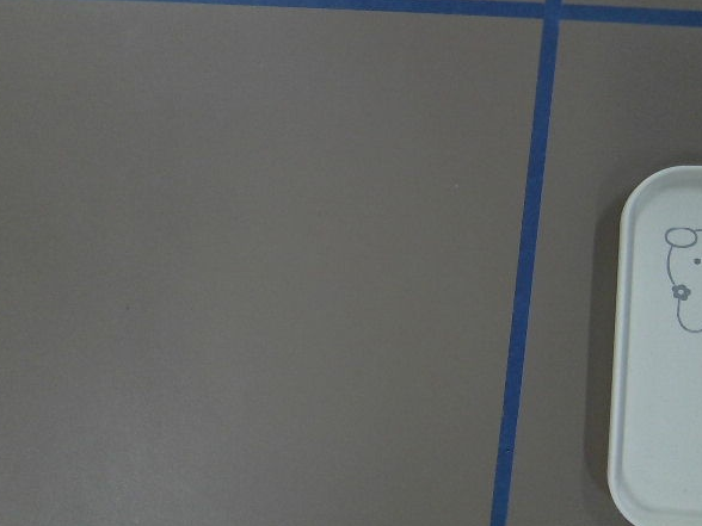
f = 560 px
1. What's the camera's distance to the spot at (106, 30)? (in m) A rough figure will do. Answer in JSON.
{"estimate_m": 0.38}
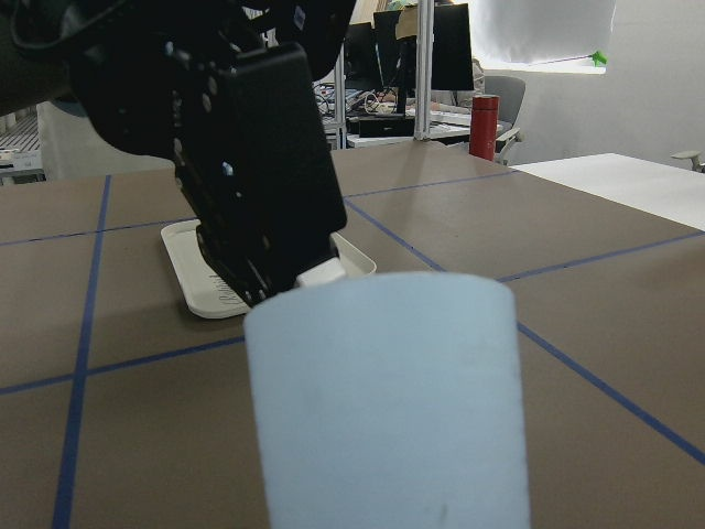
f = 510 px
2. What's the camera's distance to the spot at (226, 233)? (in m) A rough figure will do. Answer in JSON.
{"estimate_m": 0.22}
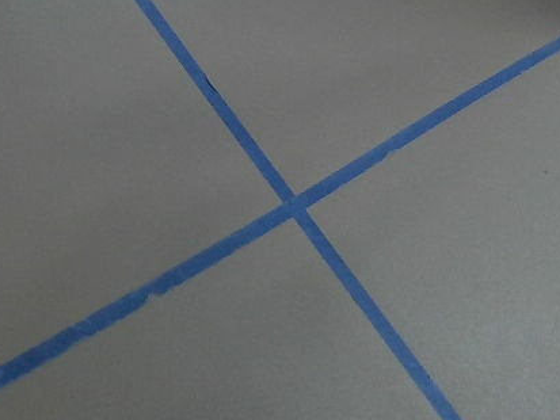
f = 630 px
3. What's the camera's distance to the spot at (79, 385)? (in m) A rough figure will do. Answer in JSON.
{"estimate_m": 0.29}
